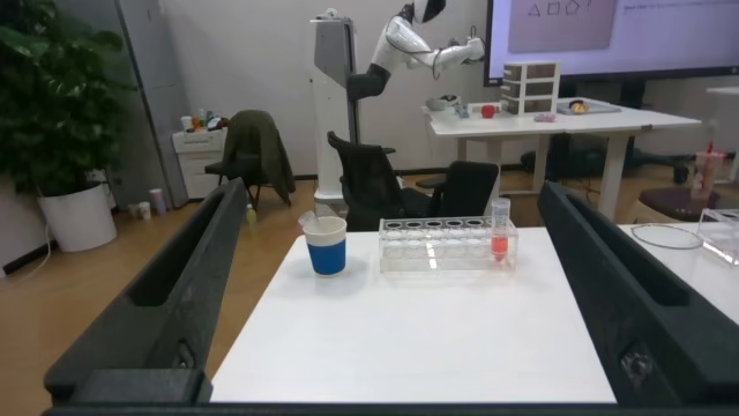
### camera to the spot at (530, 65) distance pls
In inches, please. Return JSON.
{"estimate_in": 79.2}

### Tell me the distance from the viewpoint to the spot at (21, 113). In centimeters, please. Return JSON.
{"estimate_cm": 217.7}

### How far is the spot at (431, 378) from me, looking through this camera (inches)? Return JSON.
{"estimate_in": 17.5}

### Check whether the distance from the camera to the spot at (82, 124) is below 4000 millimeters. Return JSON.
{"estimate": true}

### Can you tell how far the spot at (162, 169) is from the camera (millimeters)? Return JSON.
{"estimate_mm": 3070}

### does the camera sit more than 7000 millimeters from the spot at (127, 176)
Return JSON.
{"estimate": false}

